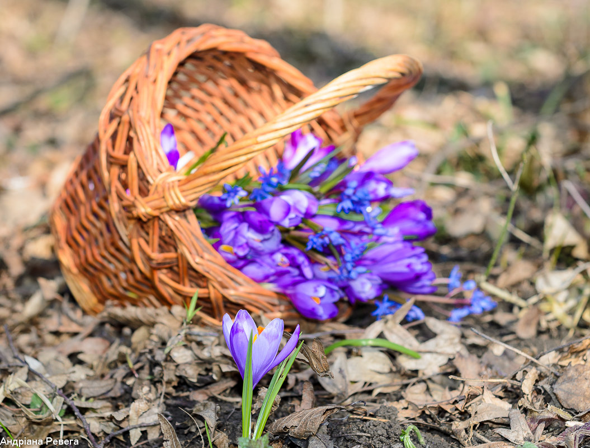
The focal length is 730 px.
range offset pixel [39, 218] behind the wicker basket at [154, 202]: 0.181 m
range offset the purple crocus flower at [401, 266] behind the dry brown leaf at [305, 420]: 0.072 m
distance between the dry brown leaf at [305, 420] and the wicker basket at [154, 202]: 0.142 m
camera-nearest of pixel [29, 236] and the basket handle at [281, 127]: The basket handle at [281, 127]
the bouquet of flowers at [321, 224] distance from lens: 0.443 m
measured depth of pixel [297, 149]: 0.480 m
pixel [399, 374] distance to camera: 0.425 m
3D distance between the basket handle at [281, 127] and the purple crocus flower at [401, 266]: 0.115 m
